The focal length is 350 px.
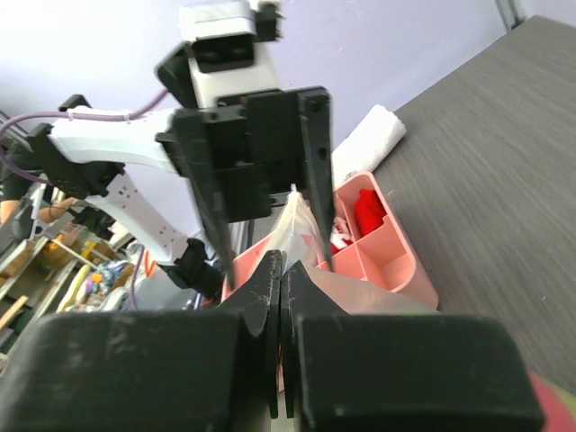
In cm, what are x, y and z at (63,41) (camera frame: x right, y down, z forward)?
(-45.8, -35.2, 70.7)

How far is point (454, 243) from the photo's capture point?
452mm

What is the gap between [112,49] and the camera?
715 millimetres

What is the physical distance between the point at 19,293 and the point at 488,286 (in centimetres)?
411.9

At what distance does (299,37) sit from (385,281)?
549 millimetres

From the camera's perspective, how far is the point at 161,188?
0.987 m

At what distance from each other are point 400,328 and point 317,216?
0.676 feet

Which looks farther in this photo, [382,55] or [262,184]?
[382,55]

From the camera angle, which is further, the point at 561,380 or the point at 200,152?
the point at 561,380

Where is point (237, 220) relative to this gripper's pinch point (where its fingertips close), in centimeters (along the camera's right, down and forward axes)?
(-4.1, -1.4, 14.8)

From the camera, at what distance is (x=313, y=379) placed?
0.032 m

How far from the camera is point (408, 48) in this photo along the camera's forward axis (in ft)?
2.468

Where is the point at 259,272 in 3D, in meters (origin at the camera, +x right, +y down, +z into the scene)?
(-0.009, 0.018, 0.112)

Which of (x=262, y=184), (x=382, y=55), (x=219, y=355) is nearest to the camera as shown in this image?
(x=219, y=355)

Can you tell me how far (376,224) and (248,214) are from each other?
0.242m

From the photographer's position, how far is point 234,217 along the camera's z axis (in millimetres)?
295

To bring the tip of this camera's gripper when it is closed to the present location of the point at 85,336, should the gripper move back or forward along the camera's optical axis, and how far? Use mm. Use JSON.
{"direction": "back", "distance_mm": 116}

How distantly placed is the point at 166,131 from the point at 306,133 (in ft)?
0.668

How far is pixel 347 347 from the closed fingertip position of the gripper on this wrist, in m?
0.117

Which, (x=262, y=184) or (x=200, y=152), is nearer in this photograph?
(x=200, y=152)

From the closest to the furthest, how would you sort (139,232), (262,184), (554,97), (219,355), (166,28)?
(219,355), (262,184), (554,97), (139,232), (166,28)

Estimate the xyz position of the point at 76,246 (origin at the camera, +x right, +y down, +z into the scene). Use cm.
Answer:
(-197.1, 28.4, 324.2)

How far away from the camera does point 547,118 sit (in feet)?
1.565

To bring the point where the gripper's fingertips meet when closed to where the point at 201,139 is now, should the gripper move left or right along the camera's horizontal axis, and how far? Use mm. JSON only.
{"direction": "left", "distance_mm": 57}

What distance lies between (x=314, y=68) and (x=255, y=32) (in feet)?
2.000

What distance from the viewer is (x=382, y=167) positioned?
658 millimetres

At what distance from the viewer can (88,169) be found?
0.493m
